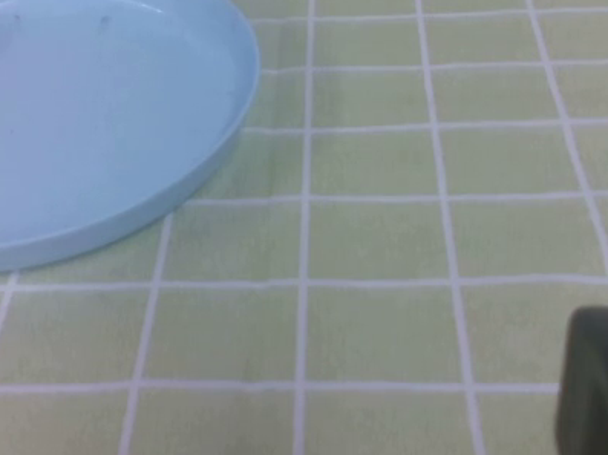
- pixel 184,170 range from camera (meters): 0.344
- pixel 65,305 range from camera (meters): 0.319
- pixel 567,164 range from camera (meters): 0.366
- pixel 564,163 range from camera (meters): 0.367
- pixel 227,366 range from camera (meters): 0.296
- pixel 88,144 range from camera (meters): 0.385
